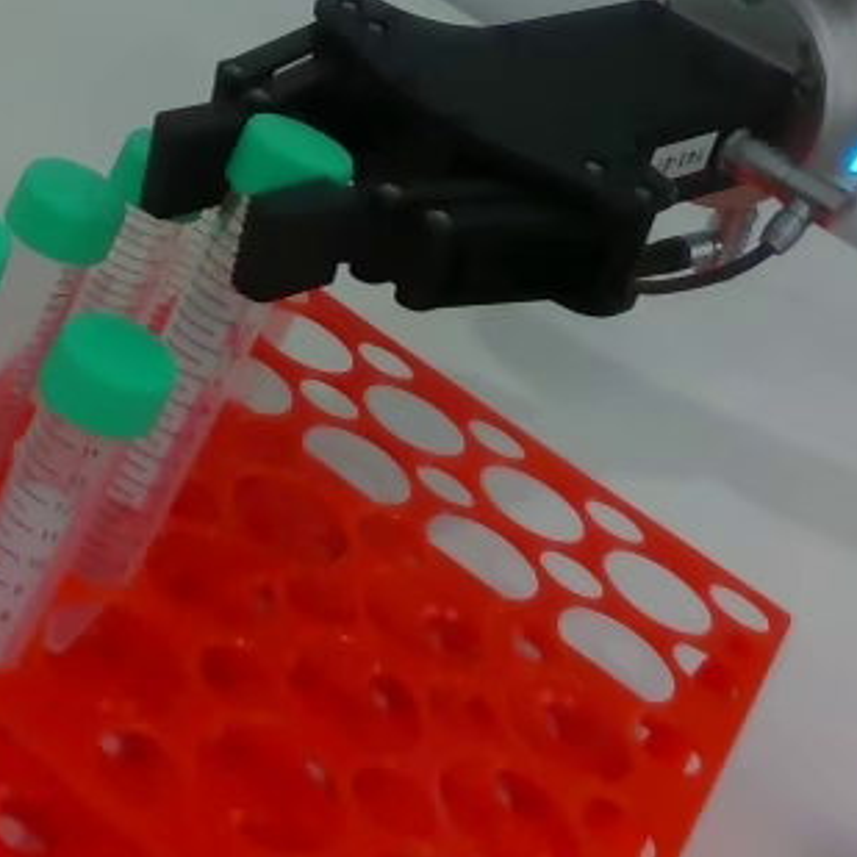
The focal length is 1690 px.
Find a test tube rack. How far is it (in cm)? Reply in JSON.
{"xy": [312, 714], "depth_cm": 32.7}
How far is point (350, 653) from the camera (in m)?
0.347
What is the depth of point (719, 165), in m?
0.349
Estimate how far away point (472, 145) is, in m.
0.308
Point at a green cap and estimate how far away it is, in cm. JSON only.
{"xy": [109, 367], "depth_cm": 27.3}
